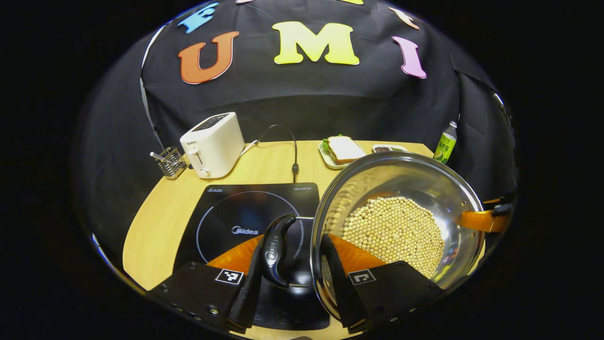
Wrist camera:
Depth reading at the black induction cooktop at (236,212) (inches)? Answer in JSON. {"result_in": 10.0}
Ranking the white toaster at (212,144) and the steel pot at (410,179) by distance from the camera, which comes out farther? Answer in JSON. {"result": "white toaster"}
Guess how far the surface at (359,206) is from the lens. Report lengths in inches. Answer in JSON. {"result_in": 8.2}
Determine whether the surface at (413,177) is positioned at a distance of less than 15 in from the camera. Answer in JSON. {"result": true}
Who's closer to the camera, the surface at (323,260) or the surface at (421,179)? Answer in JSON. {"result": "surface at (323,260)"}
